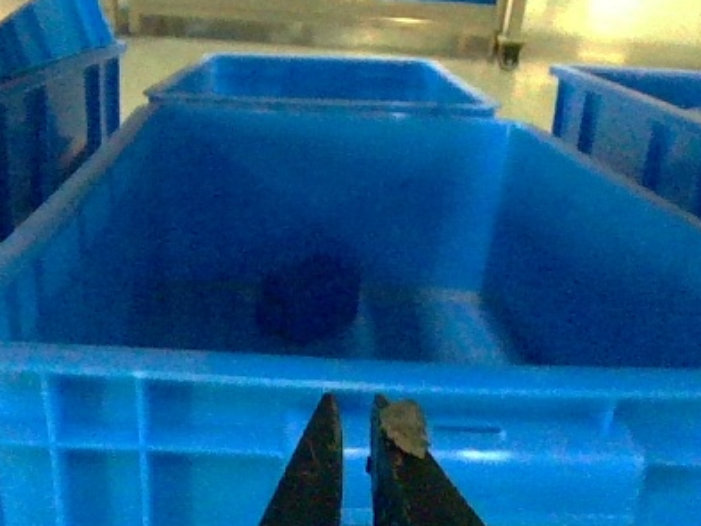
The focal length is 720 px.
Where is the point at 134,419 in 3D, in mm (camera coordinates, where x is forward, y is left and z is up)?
(203, 62, -45)

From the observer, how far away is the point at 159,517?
0.22m

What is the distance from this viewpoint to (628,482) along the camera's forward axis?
8.18 inches

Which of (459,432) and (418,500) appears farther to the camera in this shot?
(459,432)

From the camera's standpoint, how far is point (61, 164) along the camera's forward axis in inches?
30.54

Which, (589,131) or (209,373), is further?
(589,131)

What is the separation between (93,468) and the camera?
0.21 m

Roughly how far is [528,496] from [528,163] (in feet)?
1.27

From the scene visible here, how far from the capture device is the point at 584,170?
473 millimetres

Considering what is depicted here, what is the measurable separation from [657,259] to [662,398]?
7.65 inches

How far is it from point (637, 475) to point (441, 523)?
0.15m

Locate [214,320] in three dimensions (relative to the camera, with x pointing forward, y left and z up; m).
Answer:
(0.564, 0.108, -0.045)

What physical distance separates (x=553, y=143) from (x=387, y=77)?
50.0 centimetres

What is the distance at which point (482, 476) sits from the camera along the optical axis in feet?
0.67

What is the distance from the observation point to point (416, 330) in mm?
579

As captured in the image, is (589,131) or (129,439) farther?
(589,131)

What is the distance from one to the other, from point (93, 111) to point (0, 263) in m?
0.67

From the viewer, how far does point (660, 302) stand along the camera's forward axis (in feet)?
1.24

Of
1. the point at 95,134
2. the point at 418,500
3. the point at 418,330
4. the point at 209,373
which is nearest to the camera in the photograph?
the point at 418,500

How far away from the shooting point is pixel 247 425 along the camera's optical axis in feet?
0.68

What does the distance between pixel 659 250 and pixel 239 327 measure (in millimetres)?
306

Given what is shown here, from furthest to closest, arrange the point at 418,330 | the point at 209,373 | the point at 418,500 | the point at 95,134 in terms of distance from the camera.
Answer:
the point at 95,134 > the point at 418,330 > the point at 209,373 > the point at 418,500

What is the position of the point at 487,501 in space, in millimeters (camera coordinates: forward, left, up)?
(209, -39, -69)
